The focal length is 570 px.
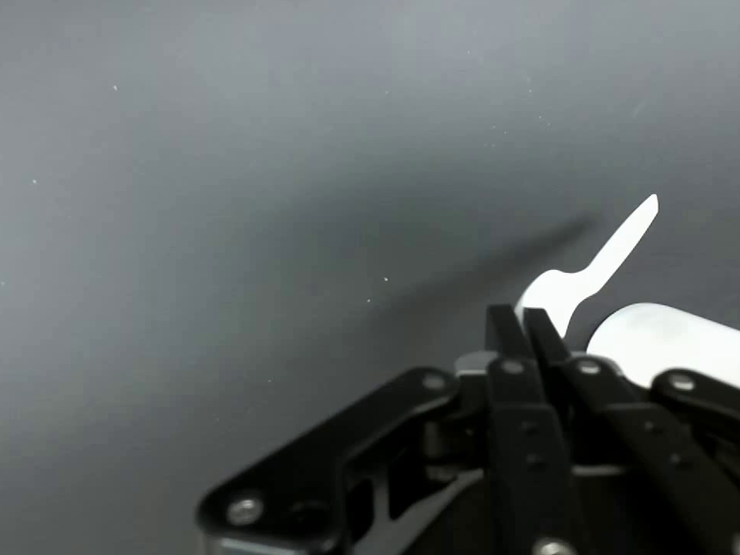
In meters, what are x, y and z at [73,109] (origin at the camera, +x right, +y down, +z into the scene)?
(-0.143, -0.081, 0.289)

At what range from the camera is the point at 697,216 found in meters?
0.311

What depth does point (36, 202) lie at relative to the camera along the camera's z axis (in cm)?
29.7

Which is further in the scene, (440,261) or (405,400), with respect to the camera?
(440,261)

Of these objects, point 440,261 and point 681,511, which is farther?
point 440,261

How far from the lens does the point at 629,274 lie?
1.037 ft

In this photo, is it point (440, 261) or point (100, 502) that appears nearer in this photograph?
point (440, 261)

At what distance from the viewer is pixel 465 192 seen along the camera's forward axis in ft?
0.995

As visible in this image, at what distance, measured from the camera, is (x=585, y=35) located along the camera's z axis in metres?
0.288

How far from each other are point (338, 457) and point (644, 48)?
11.38 inches

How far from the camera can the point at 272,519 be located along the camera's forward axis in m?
0.085

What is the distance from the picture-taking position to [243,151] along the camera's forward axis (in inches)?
11.62

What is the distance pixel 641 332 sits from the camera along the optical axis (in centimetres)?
28.0

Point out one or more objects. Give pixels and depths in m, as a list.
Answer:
- mug (694, 350): 0.239 m
- spoon (562, 294): 0.176 m

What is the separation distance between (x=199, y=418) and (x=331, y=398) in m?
0.073

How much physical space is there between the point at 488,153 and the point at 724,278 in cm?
16.3

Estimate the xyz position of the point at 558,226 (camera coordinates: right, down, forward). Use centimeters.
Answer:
(10.6, -2.9, 30.9)

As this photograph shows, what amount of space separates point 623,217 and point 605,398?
8.98 inches
